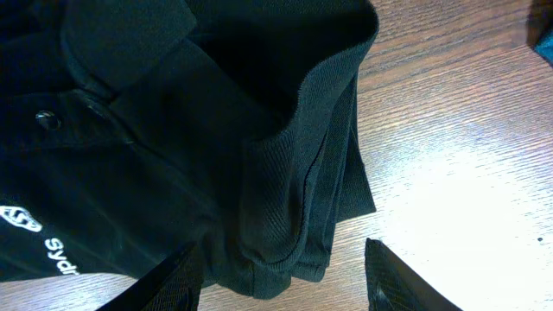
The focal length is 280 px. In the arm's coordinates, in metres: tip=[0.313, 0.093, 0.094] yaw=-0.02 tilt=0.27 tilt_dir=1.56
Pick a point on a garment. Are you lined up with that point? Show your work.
Garment: at (179, 104)
Going straight down, the gripper lands at: (274, 230)
Offset right in the picture: about -0.049 m
Offset up in the picture: about 0.052 m
Picture right, in the arm's axes = (cos(yaw), sin(yaw)) = (cos(-0.02), sin(-0.02)) = (1.000, -0.020)
Picture up, in the arm's axes = (-sin(yaw), cos(yaw)) = (0.020, 1.000)
Move = offset right * picture right + offset up * picture up = -0.049 * (1.000, -0.020) + 0.052 * (0.020, 1.000) = (-0.048, 0.053) m
Goal = tip + move = (0.313, 0.093) + (-0.048, 0.053) = (0.265, 0.146) m
Length of the move = sqrt((-0.048)^2 + 0.053^2) = 0.072 m
Lined up (within 0.02 m)? 0.072 >= 0.02, so no
